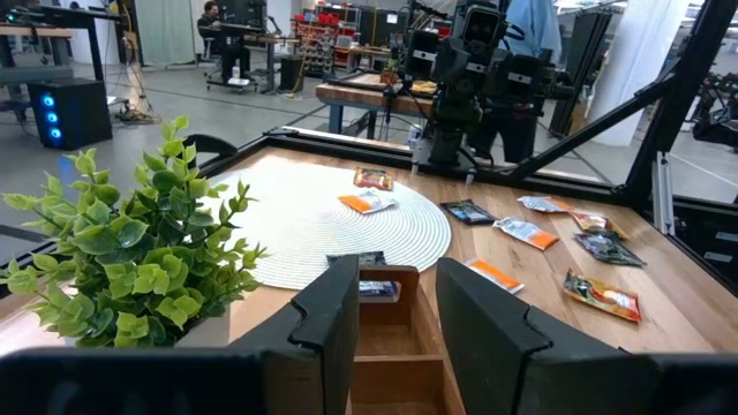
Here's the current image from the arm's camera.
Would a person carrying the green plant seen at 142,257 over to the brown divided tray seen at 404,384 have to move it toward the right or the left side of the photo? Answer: right
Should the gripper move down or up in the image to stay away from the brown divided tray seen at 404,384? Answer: up
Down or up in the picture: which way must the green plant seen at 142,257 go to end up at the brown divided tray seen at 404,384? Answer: down
